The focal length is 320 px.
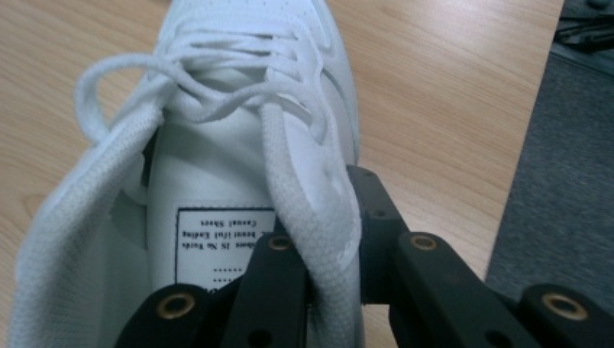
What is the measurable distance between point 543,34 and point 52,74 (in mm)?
336

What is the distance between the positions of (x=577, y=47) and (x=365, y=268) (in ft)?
4.411

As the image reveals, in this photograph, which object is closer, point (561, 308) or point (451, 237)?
point (561, 308)

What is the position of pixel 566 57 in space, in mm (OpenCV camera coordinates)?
(837, -373, 1004)

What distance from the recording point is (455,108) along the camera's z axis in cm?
19.8

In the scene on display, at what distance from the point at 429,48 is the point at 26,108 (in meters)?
0.262

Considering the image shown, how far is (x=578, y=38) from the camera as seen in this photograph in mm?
1006

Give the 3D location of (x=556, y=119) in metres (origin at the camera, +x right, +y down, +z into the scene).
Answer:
(0.740, -0.159, 0.923)

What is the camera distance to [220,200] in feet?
0.305

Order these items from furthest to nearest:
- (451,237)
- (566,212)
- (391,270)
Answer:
1. (566,212)
2. (451,237)
3. (391,270)

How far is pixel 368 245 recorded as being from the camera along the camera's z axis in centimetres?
7.8

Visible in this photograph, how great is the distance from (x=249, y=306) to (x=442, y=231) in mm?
141

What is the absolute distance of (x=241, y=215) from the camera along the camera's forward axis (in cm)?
9.3

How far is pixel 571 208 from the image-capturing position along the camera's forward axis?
0.828 metres

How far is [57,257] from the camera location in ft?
0.201

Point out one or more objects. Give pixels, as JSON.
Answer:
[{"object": "sneaker", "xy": [239, 166]}]

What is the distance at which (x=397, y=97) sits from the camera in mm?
200

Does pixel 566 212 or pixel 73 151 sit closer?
pixel 73 151
